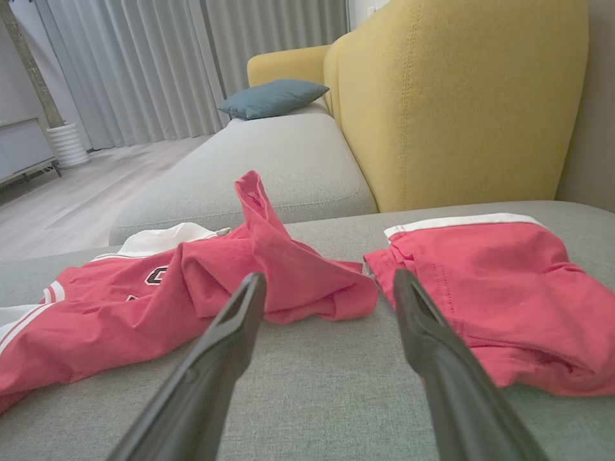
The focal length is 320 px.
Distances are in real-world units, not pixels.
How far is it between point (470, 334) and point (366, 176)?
0.625 m

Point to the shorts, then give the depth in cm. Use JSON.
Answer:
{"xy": [510, 300], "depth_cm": 19.1}

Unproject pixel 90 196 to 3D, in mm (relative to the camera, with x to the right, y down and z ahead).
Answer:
(-1413, -220, 2128)

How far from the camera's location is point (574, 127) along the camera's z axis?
50.5 centimetres

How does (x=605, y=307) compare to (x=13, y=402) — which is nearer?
(x=605, y=307)

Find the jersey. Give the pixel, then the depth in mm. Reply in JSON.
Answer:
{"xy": [170, 300], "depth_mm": 229}

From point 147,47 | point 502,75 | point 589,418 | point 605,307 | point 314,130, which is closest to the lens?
point 589,418

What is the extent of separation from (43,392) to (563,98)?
70.6 cm

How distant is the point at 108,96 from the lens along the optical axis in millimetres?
3588

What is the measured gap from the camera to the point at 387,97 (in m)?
0.526

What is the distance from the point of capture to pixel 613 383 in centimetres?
15.6

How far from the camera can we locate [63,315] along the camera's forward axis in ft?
0.792

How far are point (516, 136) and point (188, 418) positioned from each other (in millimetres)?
585

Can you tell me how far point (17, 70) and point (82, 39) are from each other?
74.5 cm

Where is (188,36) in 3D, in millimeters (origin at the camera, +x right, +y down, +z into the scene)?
(-1198, -1946, 3356)

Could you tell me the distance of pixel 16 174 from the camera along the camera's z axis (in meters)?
2.386

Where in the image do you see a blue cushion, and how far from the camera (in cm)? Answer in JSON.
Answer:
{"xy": [274, 98], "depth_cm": 163.8}

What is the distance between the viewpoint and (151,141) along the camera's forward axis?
380.5cm

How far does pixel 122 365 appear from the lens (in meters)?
0.228

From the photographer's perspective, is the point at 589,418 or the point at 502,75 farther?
the point at 502,75
